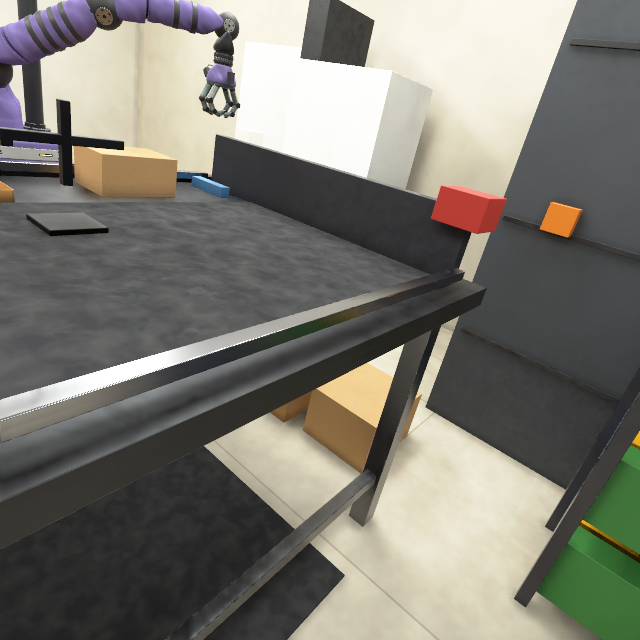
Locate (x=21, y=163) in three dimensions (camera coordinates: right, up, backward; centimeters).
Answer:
(-77.1, 40.4, -112.1)

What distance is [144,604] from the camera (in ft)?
3.48

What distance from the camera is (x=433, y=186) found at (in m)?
2.94

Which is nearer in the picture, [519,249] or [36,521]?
[36,521]

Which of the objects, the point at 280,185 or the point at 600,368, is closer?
the point at 280,185

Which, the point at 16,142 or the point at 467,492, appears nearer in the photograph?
the point at 16,142

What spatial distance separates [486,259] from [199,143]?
11.650ft

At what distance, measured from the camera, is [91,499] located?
389 millimetres

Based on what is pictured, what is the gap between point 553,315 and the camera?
1.67 metres

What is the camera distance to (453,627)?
3.850 ft

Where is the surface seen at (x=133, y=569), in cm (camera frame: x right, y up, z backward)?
(-48.6, -65.1, -113.2)

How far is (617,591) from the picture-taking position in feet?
3.69

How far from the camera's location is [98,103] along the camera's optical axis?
4601 mm

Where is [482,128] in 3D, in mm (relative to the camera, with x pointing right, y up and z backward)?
(1000, 1179, -2672)

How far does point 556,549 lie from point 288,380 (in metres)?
1.06

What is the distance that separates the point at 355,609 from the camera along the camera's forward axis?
3.817ft

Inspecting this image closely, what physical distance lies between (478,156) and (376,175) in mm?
692

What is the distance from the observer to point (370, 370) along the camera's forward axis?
6.198 feet

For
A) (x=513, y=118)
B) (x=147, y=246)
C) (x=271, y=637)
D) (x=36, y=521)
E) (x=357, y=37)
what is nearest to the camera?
(x=36, y=521)

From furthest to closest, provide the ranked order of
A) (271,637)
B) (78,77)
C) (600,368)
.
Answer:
(78,77), (600,368), (271,637)

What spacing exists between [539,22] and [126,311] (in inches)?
110.82

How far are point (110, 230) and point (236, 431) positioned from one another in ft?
3.32

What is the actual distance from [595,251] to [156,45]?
4738mm
